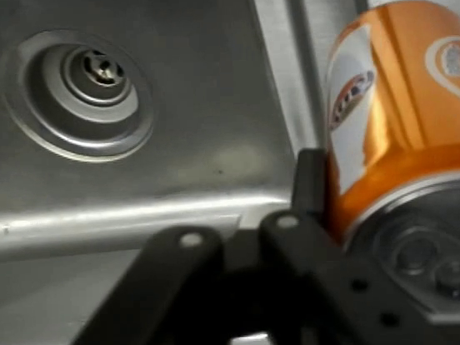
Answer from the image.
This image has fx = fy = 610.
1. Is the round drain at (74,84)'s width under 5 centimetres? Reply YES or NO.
NO
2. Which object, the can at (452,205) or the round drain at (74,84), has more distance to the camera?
The round drain
